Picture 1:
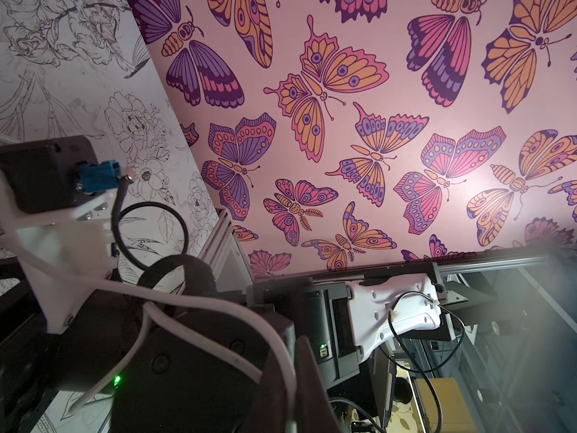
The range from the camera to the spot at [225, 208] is 69cm.
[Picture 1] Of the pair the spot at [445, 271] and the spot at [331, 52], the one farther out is the spot at [445, 271].
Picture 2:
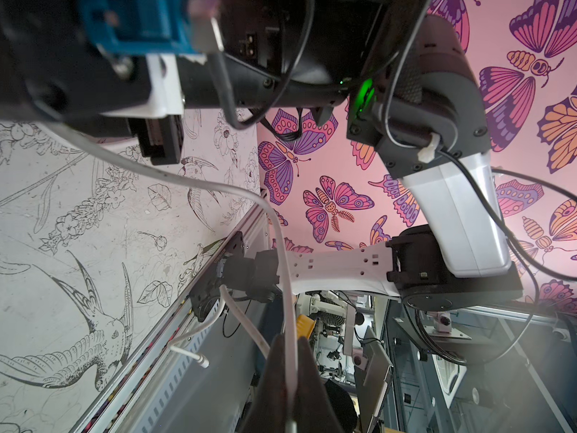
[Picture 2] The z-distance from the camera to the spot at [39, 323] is 21cm.
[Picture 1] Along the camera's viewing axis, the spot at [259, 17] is 46cm out.
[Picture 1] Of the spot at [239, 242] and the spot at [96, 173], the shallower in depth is the spot at [96, 173].
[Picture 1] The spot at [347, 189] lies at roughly 62cm from the camera.
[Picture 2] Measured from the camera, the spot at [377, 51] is 13cm away.
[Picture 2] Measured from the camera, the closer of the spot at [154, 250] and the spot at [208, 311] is the spot at [154, 250].
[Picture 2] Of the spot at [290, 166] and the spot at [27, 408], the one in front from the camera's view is the spot at [27, 408].
